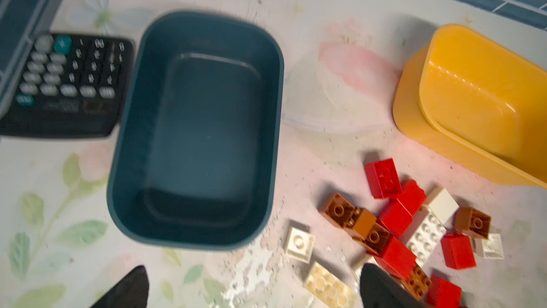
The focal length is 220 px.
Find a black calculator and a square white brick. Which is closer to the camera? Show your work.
Black calculator: at (66, 103), depth ≈ 25.8 cm
Square white brick: at (299, 242), depth ≈ 28.8 cm
Comparison: 25.8 < 28.8
Closer to the camera: black calculator
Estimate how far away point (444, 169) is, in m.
0.341
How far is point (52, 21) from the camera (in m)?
0.305
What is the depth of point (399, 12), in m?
0.392
